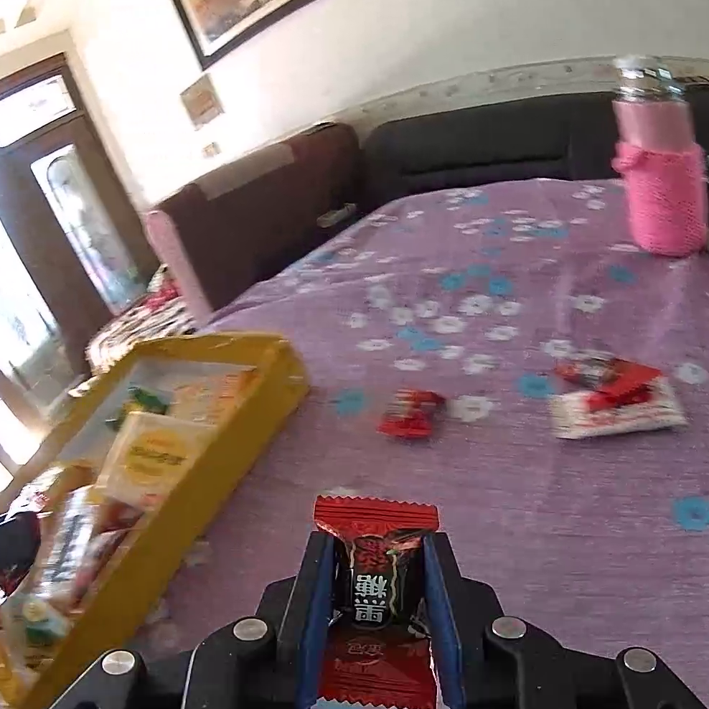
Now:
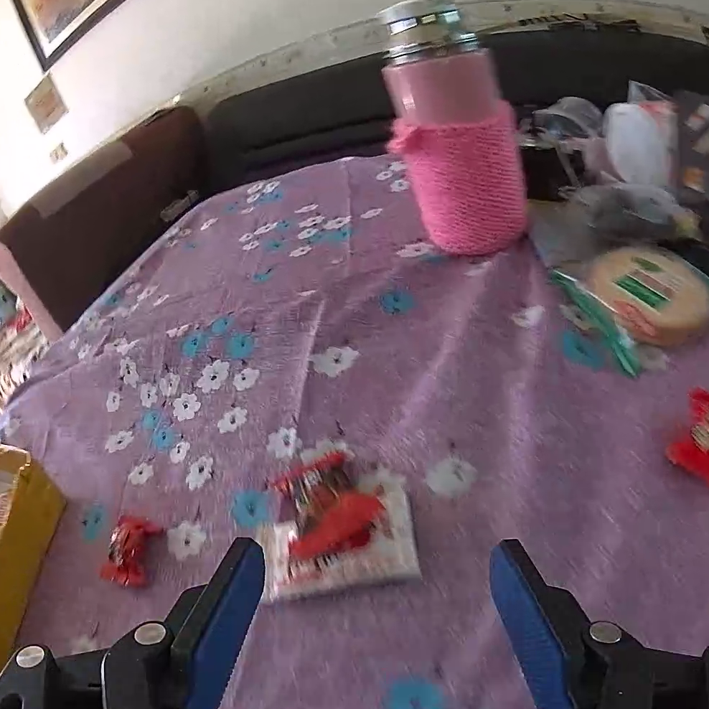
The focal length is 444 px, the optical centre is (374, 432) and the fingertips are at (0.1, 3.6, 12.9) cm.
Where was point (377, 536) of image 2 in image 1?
[655, 397]
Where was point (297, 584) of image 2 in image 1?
[597, 426]
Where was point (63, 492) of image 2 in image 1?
[309, 378]
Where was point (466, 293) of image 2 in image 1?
[672, 276]
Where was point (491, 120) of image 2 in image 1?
[689, 153]
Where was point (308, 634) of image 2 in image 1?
[603, 463]
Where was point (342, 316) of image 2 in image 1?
[587, 276]
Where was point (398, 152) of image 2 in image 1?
[623, 167]
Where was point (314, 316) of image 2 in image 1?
[563, 273]
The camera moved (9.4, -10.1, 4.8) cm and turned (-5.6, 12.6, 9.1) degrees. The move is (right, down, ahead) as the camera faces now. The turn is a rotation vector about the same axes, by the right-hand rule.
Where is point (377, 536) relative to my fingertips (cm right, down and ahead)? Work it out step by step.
Same point in image 1: (655, 397)
Lens distortion: too large to triangulate
Depth by eye: about 17.5 cm
Right of the camera = (x - centre x) * depth / focal length = (377 - 374) * 17.5 / 444 = 0.1 cm
Down from the camera = (y - centre y) * depth / focal length = (536 - 432) * 17.5 / 444 = 4.1 cm
Offset = (right, down, depth) - fingertips = (0.1, 4.1, 17.5) - (0.1, 3.6, 12.9) = (0.0, 0.5, 4.6) cm
Between the fingers? no
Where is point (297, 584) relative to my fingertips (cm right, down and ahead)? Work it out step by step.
Same point in image 1: (597, 426)
Lens distortion: significant, but it mostly cancels in the depth
Without the rotation = (597, 426) rotated by (5.6, -12.6, -9.1) degrees = (480, 359)
Shift in y = 359 - 584 = -225 px
Pixels from centre = 359 - 432 = -73 px
Depth = (focal length * move down - pixels from centre * move ahead) / shift = (444 * (-10.1) - (-73) * 4.8) / (-225) = (-4484.4 - (-350.4)) / (-225) = -4134 / (-225) = 18.4 cm
Right of the camera: about -3.4 cm
Down from the camera: about 6.7 cm
Offset = (right, down, depth) - fingertips = (-3.4, 6.7, 18.4) - (0.1, 3.6, 12.9) = (-3.5, 3.1, 5.5) cm
Between the fingers? no
